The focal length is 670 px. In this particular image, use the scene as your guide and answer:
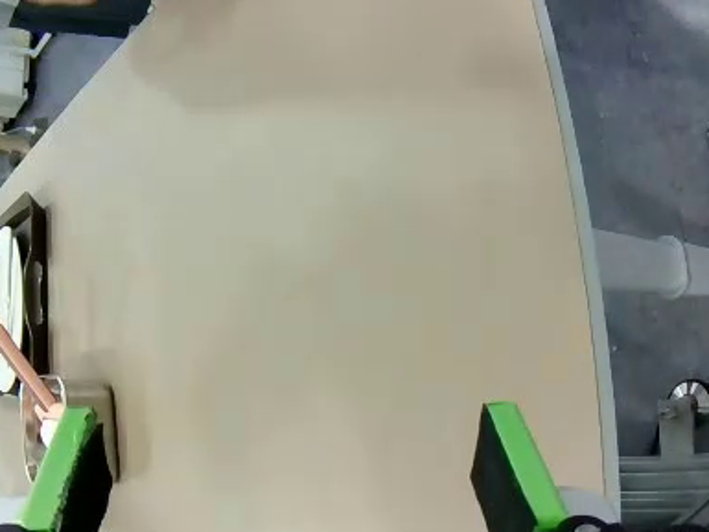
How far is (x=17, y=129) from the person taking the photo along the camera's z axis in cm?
392.4

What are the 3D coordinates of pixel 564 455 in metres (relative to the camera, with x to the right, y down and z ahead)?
(0.093, 0.084, 0.278)

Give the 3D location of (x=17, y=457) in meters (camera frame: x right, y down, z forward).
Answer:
(-0.531, 0.310, 0.940)

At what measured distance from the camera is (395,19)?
0.365 m

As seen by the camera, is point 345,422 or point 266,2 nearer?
point 345,422

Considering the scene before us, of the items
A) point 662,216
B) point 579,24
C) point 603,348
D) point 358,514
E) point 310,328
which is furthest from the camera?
point 579,24

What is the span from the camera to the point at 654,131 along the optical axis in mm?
1027

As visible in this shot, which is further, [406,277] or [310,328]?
[310,328]

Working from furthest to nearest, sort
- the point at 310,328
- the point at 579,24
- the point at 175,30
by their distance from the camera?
the point at 579,24 → the point at 175,30 → the point at 310,328

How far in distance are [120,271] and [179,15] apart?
10.05 inches

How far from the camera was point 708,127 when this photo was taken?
956 millimetres

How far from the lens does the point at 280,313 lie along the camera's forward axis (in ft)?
1.428

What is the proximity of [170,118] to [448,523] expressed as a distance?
415 mm

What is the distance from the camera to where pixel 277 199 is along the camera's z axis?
0.442 metres

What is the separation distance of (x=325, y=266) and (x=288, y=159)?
81mm

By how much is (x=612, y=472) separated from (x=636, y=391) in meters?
0.855

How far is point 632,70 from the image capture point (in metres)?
1.053

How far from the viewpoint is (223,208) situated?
1.615ft

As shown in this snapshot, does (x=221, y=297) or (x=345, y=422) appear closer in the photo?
(x=345, y=422)

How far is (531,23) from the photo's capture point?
298 millimetres

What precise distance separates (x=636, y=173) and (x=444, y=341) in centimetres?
85.9

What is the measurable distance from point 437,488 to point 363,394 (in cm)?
7.2

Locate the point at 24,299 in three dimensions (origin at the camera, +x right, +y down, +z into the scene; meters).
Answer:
(-0.442, 0.047, 0.824)
